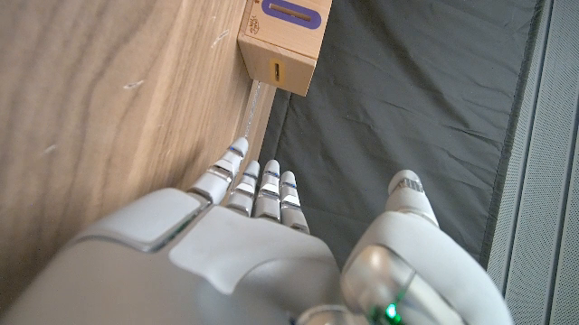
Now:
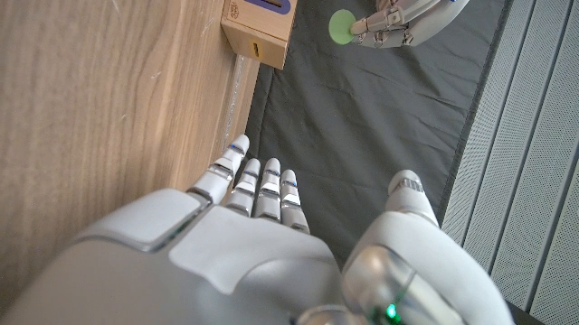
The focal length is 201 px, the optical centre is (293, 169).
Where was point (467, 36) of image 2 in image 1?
[492, 67]
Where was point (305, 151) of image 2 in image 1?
[322, 187]
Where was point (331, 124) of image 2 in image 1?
[350, 157]
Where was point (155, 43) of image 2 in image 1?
[133, 34]
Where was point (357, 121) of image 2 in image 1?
[379, 154]
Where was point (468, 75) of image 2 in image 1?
[498, 106]
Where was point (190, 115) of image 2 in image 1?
[191, 146]
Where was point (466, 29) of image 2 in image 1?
[490, 60]
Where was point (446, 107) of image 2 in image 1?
[477, 140]
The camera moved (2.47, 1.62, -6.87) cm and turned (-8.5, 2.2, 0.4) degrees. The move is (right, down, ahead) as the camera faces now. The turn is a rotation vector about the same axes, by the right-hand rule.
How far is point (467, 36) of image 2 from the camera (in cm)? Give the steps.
Same point in image 1: (492, 67)
Lens distortion: small, but non-square pixels can throw off triangulation
Depth by eye ≈ 74.4 cm
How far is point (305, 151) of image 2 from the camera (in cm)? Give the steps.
Same point in image 1: (322, 187)
Lens distortion: small
Corrected for the turn = (322, 187) rotated by (8.5, -2.2, -0.4) degrees = (314, 157)
Parallax in x = 314 - 305 = 9 px, too small to triangulate
Depth by eye ≈ 71.9 cm
